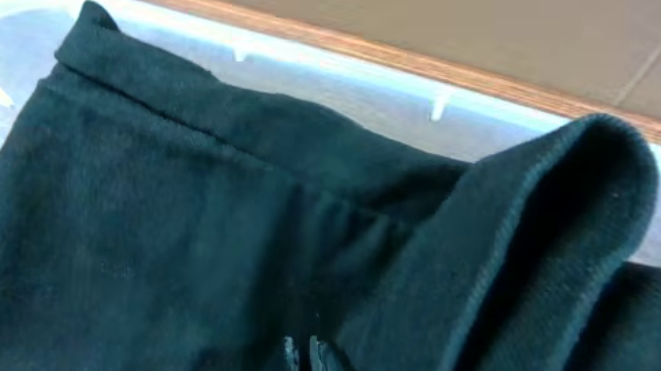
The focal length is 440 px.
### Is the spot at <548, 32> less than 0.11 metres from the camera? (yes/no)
No

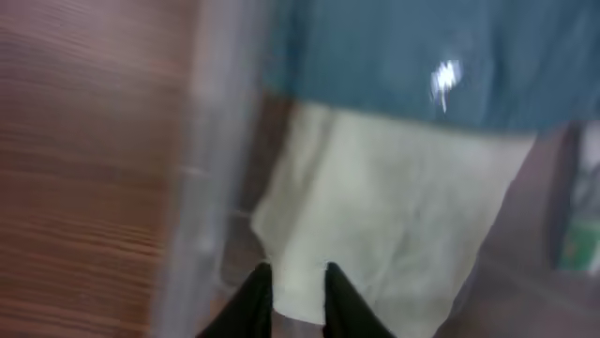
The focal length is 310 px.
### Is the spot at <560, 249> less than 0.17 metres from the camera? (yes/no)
No

